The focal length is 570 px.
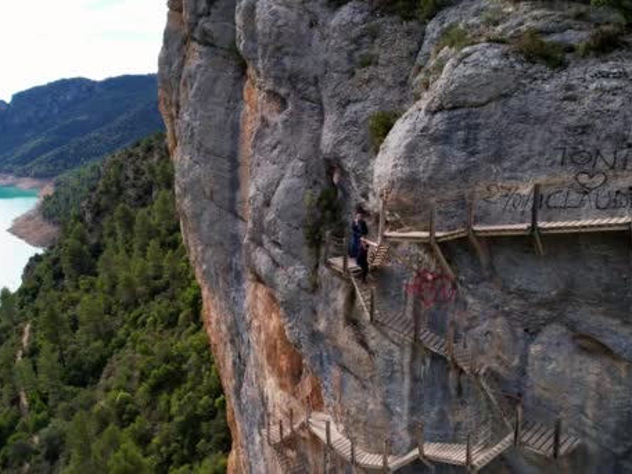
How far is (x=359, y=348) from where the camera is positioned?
487 inches

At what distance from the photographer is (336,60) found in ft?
42.1

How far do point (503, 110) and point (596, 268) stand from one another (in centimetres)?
300

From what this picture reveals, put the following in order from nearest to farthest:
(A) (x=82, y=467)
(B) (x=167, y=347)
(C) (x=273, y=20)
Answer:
(C) (x=273, y=20)
(A) (x=82, y=467)
(B) (x=167, y=347)

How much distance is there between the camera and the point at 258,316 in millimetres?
16521

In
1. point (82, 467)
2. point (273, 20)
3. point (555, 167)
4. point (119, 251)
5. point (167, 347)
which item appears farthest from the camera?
point (119, 251)

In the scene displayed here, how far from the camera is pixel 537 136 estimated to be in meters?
9.75

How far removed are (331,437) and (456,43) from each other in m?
8.73

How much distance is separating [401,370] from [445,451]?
168cm

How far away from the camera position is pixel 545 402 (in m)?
10.0

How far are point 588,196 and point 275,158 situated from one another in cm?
750

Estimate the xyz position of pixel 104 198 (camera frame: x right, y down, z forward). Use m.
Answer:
(-26.40, -4.76, 69.84)

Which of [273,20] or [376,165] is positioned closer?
[376,165]

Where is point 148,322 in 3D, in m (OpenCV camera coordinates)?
(-13.05, 6.66, 43.88)

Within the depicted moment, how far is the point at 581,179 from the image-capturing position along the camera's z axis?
30.9 ft

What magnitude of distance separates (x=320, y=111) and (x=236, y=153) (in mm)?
4923

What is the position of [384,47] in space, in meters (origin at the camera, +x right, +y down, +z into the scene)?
(1.46, -4.05, 12.35)

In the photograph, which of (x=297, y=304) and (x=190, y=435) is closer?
(x=297, y=304)

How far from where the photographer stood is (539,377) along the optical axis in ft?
32.8

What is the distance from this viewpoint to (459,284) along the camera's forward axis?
10657 mm

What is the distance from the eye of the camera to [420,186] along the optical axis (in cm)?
1037

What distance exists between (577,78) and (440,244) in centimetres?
355

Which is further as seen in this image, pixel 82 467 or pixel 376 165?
pixel 82 467
